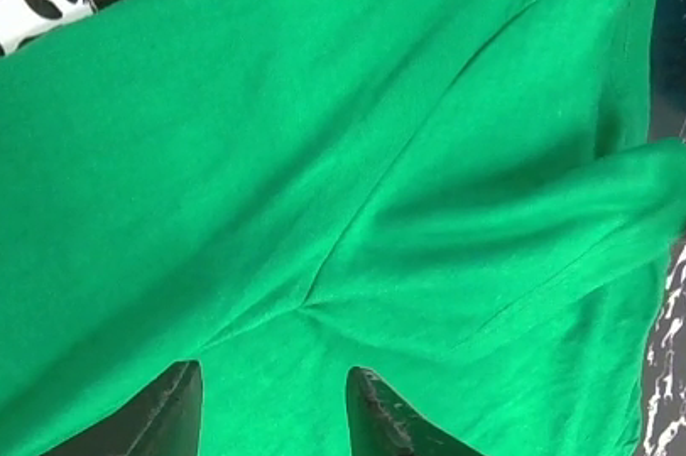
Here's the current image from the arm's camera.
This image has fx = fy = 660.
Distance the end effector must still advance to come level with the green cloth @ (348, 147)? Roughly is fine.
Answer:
It's 10 centimeters.
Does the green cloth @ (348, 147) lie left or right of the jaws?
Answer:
Going by the photo, right.
